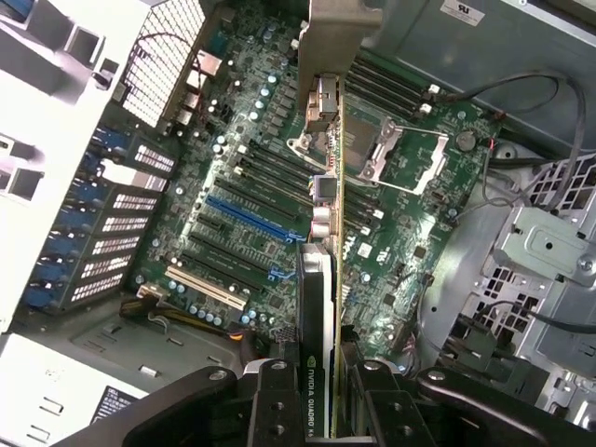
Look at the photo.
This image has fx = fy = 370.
What is the direct line distance between the CPU socket located at (x=399, y=157) and the green motherboard located at (x=233, y=122) in inches? No need to be exact. Answer: A string stretched from the CPU socket located at (x=399, y=157) to the green motherboard located at (x=233, y=122) would measure 7 in.
What's the z-distance of the CPU socket located at (x=399, y=157) from the camera in inches? No need to be exact. Answer: Looking through the camera, the CPU socket located at (x=399, y=157) is about 15 in away.
Is it the green motherboard located at (x=233, y=122) or the surface at (x=534, y=259) that's farther from the camera? Answer: For the green motherboard located at (x=233, y=122) versus the surface at (x=534, y=259), the deeper object is the green motherboard located at (x=233, y=122).
Of the surface at (x=535, y=271) and the surface at (x=41, y=346), which is a longer way from the camera? Answer: Of the pair the surface at (x=535, y=271) and the surface at (x=41, y=346), the one farther out is the surface at (x=535, y=271).
Of the two, the surface at (x=540, y=262) and the surface at (x=369, y=199), which is closest to the camera? Answer: The nearer to the camera, of the surface at (x=540, y=262) and the surface at (x=369, y=199), is the surface at (x=540, y=262).
So how far away from us is the surface at (x=179, y=172) in this picture in inches? No need to be exact. Answer: As far as I can tell, the surface at (x=179, y=172) is 15 in from the camera.
Estimate how far the surface at (x=369, y=199) lies from the surface at (x=41, y=346) in the physical scene. Answer in inches. No need to be exact. Answer: The surface at (x=41, y=346) and the surface at (x=369, y=199) sit about 12 in from each other.
From where this photo was taken, how far away is the surface at (x=399, y=298) in inches? No need to be exact. Answer: The distance between the lens and the surface at (x=399, y=298) is 15 in.
